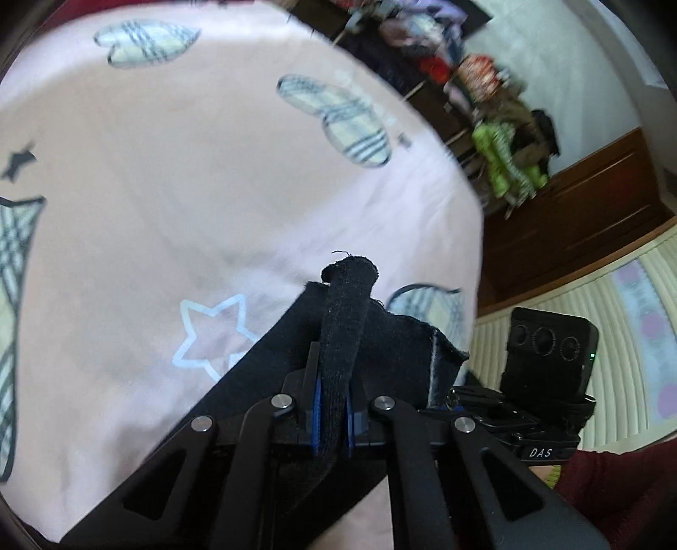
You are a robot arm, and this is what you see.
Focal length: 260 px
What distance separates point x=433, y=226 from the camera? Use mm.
~359 mm.
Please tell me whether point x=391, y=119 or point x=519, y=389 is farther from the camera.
Point x=391, y=119.
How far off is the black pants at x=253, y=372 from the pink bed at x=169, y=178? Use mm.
~164 mm.
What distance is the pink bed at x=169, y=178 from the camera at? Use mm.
~167 mm.
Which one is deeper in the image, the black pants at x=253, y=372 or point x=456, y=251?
Point x=456, y=251.
